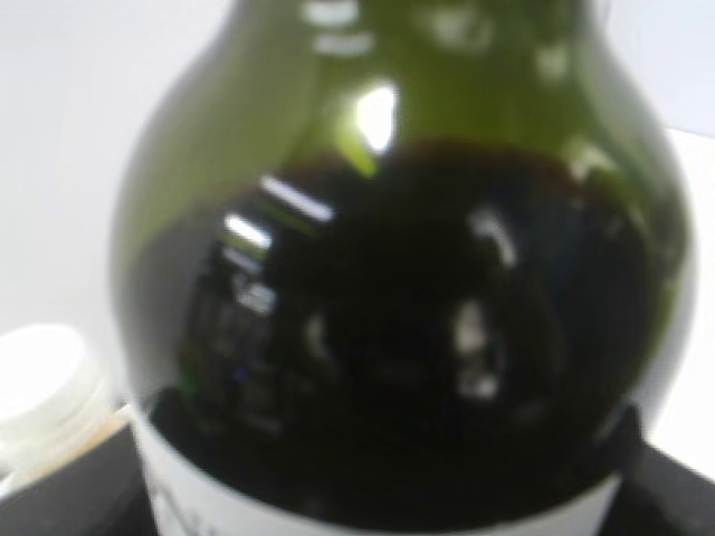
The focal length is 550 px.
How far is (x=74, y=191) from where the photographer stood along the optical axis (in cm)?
36.2

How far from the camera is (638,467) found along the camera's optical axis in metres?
0.08

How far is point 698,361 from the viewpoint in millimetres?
407

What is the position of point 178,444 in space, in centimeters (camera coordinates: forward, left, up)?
(8.5, 2.8, -3.0)

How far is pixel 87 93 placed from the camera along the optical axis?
33.8cm

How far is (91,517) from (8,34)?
325mm

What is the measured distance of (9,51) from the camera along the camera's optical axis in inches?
12.02

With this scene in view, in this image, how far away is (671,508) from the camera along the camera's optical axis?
2.60 inches

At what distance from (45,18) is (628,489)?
35.8cm

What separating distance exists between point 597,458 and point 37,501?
2.94 inches

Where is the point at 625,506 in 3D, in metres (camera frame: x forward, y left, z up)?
(0.068, -0.033, -0.031)

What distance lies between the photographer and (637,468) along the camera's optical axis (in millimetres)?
77

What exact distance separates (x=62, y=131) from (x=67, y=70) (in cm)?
3.7

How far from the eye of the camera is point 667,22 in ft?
2.20

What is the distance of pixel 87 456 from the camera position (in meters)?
0.08

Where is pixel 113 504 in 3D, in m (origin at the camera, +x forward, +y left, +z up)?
(0.067, 0.030, -0.030)
